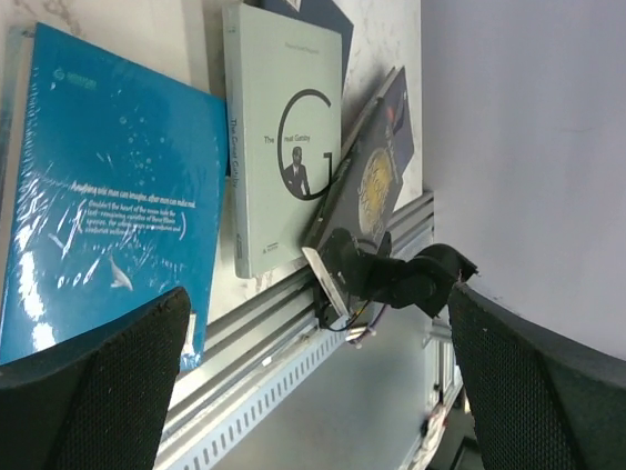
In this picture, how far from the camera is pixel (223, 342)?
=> 0.413m.
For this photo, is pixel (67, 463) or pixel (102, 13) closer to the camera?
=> Pixel (67, 463).
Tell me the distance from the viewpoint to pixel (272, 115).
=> 0.365m.
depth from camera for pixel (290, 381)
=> 0.506m.
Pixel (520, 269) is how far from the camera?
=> 0.778m.
